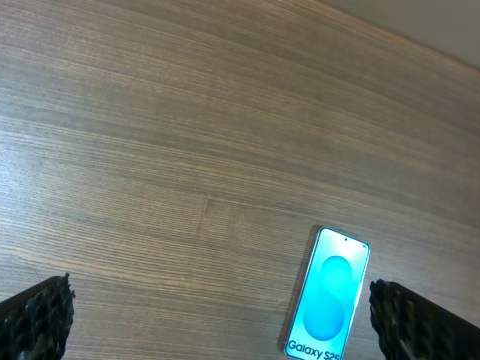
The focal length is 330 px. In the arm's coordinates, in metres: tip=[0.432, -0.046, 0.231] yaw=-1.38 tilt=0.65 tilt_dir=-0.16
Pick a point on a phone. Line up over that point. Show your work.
Phone: at (333, 279)
Where the gripper would land: (165, 248)
Offset right in the picture ~ 0.189 m
Offset up in the picture ~ -0.036 m
Picture right, in the arm's axes = (cos(yaw), sin(yaw)) = (cos(-1.38), sin(-1.38)) = (0.190, -0.982)
Picture up, in the arm's axes = (-sin(yaw), cos(yaw)) = (0.982, 0.190)
Move = offset right * picture right + offset up * picture up = 0.189 * (0.190, -0.982) + (-0.036) * (0.982, 0.190) = (0.001, -0.192) m
New position = tip + move = (0.432, -0.046) + (0.001, -0.192) = (0.433, -0.238) m
Length of the move = sqrt(0.001**2 + (-0.192)**2) = 0.192 m
Lined up before moving (within 0.02 m)? 0.192 >= 0.02, so no
